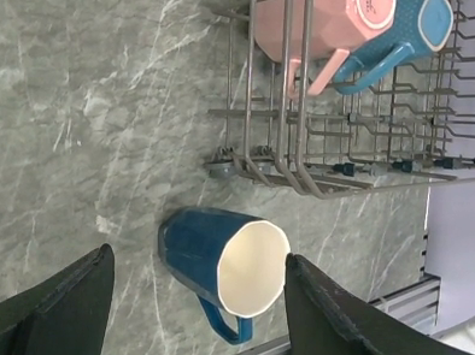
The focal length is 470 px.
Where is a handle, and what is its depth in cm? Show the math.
Position in the image: (403, 52)
Endpoints: (343, 94), (411, 45)
Size in the image = √((411 - 343)² + (94 - 45)²) = 84 px
Physical size ≈ 7.9 cm
Distance = focal length · physical size / size in the image = 470 · 7.9 / 84 = 44.2 cm
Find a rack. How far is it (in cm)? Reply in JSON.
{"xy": [432, 124], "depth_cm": 72.7}
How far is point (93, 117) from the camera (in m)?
0.40
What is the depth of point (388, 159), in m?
0.67
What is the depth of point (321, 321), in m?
0.10
